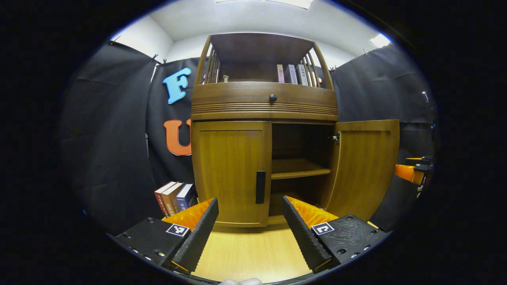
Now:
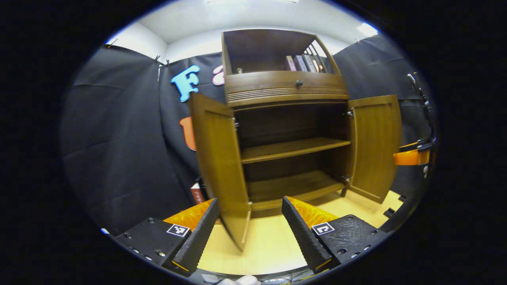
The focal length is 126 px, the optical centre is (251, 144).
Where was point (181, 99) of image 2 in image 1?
[169, 101]
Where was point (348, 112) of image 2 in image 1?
[334, 136]
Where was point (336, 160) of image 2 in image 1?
[313, 187]
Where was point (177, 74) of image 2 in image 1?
[169, 75]
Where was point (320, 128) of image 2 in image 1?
[304, 148]
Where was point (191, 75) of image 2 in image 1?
[182, 77]
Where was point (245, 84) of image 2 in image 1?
[211, 96]
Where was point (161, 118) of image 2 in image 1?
[148, 117]
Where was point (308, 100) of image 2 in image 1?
[281, 119]
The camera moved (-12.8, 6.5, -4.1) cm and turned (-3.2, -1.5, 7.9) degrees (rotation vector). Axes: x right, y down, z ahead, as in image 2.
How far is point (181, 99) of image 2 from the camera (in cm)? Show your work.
In image 1: (169, 101)
Lens distortion: too large to triangulate
Depth by eye ≈ 82.2 cm
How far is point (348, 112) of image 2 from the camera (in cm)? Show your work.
In image 1: (334, 136)
Lens distortion: too large to triangulate
Depth by eye ≈ 43.9 cm
